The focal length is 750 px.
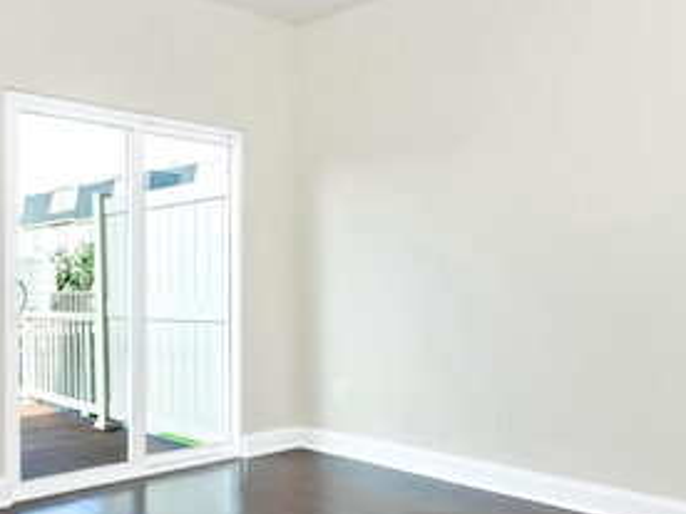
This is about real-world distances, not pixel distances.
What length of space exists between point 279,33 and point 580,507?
3473 mm

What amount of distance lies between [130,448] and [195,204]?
1637mm

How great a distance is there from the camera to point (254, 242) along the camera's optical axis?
4.97 metres

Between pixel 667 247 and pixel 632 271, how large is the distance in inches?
7.4

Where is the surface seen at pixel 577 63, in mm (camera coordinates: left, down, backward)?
(-1129, -945, -3939)

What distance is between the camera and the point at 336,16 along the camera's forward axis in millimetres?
5078

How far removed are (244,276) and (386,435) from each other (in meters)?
1.35

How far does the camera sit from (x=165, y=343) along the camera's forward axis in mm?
5119

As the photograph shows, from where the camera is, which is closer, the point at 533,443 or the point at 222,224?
the point at 533,443

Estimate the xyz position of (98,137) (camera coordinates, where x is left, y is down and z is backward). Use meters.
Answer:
(1.45, -0.70, -4.32)

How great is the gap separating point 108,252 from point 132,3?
1484mm

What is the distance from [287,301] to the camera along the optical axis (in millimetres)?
5179

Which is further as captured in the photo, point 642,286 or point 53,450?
point 53,450

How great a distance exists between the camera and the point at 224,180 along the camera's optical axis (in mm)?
4943

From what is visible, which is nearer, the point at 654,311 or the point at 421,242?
the point at 654,311

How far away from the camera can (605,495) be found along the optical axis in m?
3.76

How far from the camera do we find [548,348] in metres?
3.98

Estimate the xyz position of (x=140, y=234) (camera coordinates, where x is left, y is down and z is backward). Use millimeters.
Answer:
(1205, -128, -4338)

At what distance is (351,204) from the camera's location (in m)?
4.93

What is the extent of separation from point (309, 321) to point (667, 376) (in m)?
2.30

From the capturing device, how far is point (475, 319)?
4.25 meters
